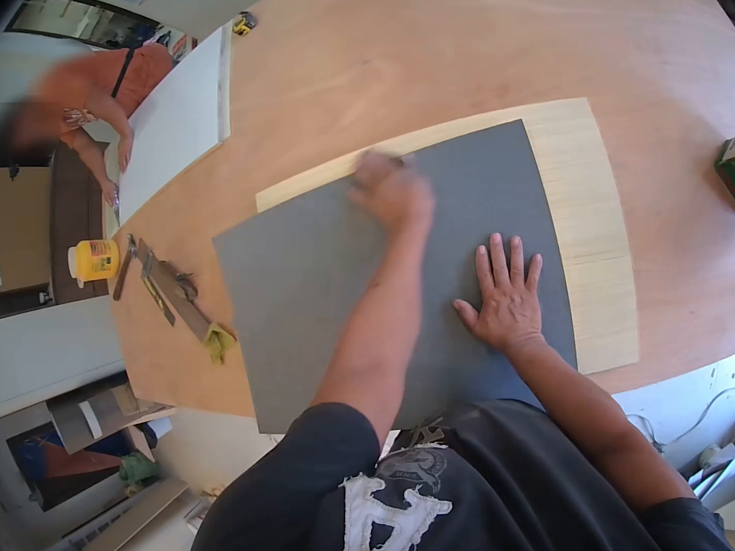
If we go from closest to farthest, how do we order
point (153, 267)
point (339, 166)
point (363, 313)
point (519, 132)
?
point (363, 313) < point (519, 132) < point (339, 166) < point (153, 267)

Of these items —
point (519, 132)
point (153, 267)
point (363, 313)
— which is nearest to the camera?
point (363, 313)

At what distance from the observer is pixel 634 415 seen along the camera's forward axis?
99.8 cm

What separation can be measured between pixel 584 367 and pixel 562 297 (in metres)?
0.133

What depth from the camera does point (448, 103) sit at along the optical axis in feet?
1.617

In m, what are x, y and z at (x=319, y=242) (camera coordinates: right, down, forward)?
(-0.089, -0.061, 0.582)

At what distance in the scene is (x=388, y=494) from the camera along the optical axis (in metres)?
0.183

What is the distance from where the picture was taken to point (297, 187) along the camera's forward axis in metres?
0.592

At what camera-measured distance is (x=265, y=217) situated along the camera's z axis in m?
0.636

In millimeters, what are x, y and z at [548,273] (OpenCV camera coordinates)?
(288, -6, 447)

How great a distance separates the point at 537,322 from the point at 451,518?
353 mm

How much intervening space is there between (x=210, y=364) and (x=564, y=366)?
0.834m

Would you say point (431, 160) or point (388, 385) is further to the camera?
point (431, 160)

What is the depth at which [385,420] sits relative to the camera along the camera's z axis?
0.307 metres

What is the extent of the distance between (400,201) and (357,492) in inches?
15.81

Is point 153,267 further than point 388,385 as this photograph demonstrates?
Yes

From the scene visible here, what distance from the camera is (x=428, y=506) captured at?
0.588ft

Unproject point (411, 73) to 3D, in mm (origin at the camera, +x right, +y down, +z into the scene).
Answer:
(72, -389, 513)

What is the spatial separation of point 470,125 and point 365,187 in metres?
0.205

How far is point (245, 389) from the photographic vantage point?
0.748 m

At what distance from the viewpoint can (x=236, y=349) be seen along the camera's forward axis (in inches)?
29.26

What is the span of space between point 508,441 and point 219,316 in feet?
2.353

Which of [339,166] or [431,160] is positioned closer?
[431,160]
